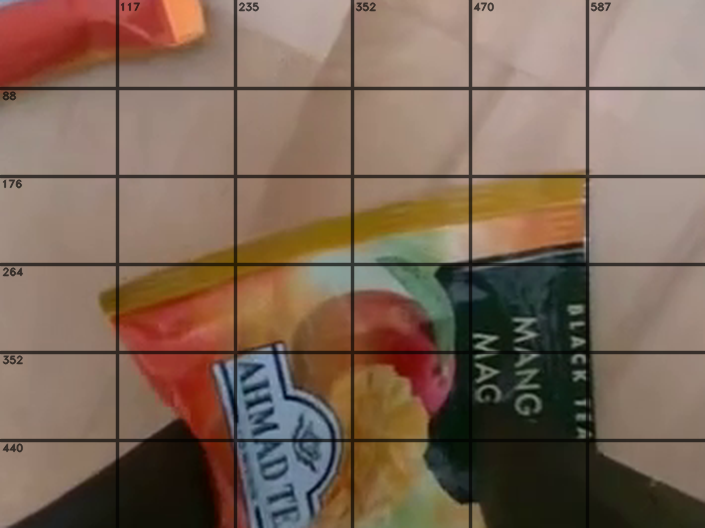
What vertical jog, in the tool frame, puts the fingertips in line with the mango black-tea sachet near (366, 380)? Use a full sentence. In the wrist camera image, the vertical offset of the mango black-tea sachet near (366, 380) from the gripper's pointing line is 1.6 centimetres up.
